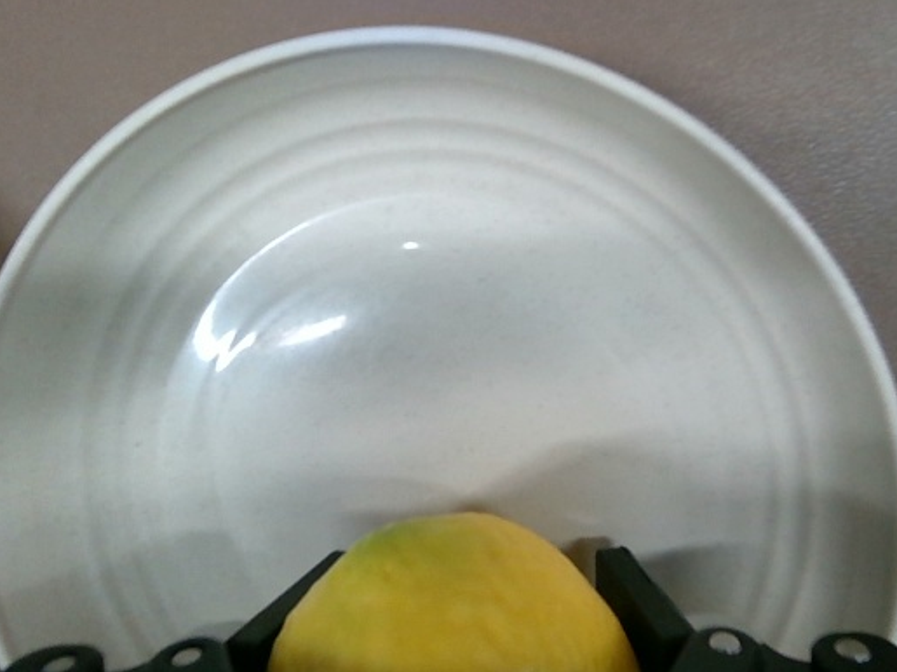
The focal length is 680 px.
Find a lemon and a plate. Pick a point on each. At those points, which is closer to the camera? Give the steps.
Lemon: pixel (455, 625), depth ≈ 10.2 cm
Plate: pixel (373, 277), depth ≈ 15.8 cm
Comparison: 10.2 < 15.8
Closer: lemon
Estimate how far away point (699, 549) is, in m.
0.156
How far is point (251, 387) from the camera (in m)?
0.164
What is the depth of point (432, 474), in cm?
16.3
